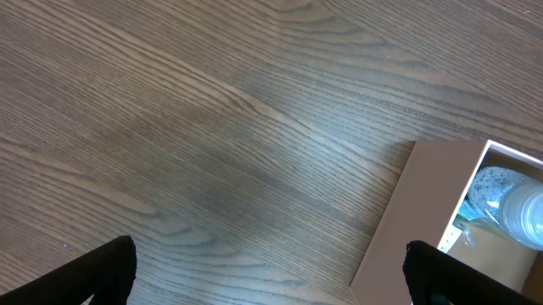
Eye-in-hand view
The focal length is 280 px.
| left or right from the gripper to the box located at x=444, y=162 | right |
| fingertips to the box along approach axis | 6 inches |
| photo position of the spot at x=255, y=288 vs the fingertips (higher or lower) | lower |
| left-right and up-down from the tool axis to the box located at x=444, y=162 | right by 6 inches, down by 2 inches |
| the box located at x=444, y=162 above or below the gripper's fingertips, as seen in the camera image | above |
